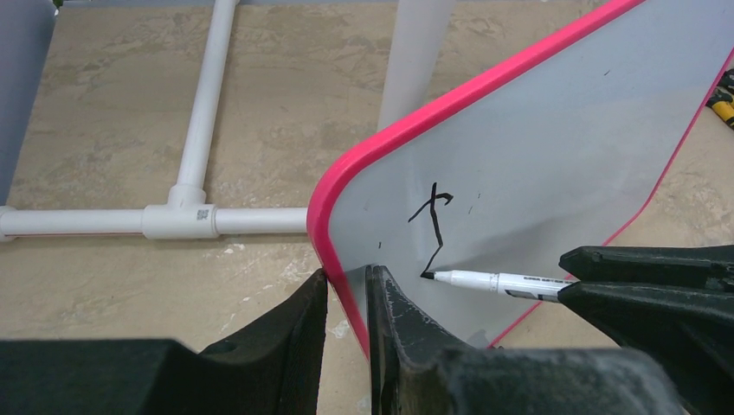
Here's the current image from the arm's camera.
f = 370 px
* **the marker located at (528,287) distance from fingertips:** 0.073 m.
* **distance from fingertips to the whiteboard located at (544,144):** 0.107 m.
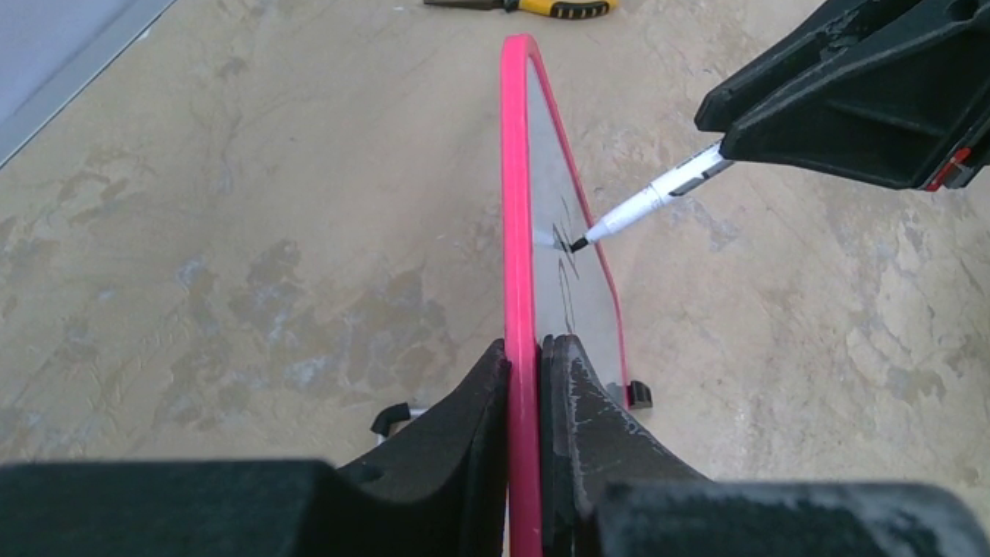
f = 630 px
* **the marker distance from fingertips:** 0.101 m.
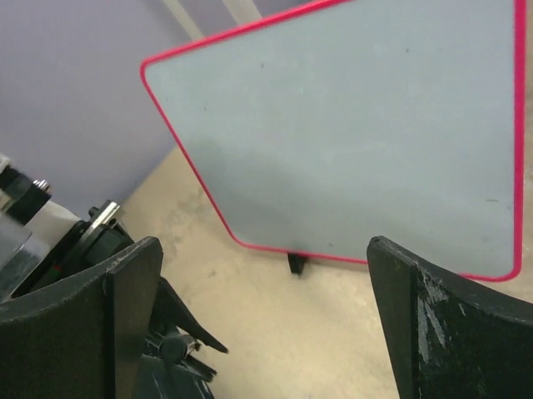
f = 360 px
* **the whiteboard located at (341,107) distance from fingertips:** 0.195 m.
